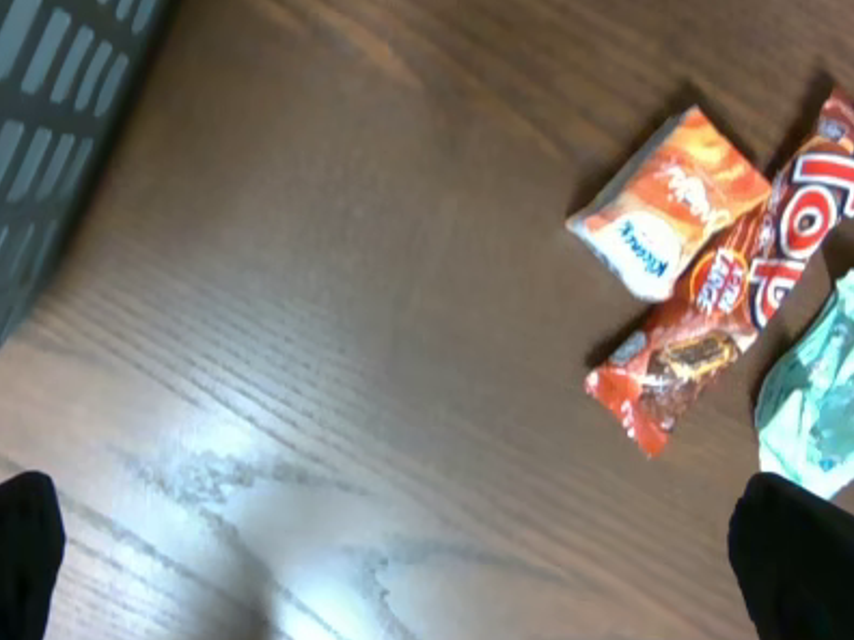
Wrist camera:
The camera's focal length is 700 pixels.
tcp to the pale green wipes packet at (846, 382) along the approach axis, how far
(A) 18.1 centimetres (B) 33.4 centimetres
A
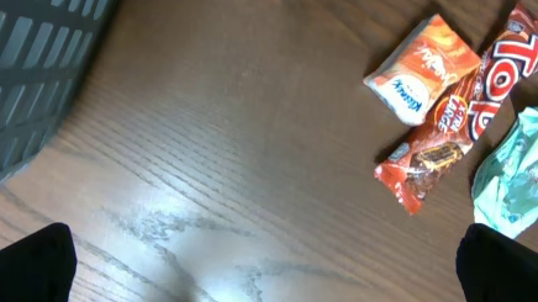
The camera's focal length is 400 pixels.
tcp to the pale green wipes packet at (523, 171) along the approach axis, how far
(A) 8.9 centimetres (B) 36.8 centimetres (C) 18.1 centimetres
C
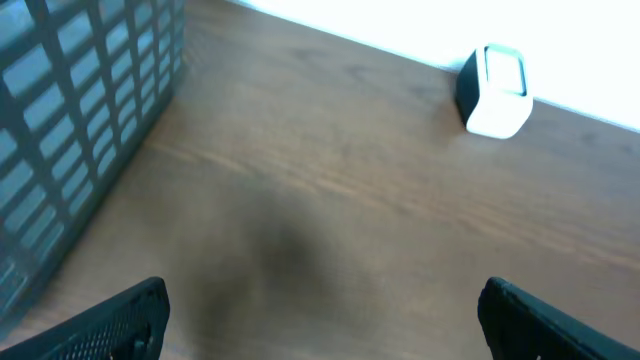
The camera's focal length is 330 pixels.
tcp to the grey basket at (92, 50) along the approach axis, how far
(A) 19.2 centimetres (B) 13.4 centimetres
B
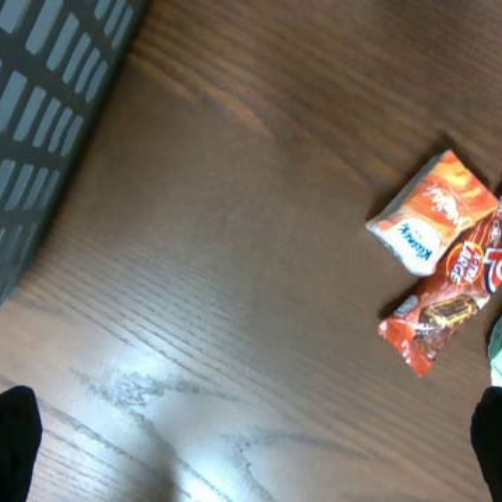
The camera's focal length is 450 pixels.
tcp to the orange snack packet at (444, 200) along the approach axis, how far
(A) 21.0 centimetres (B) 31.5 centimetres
A
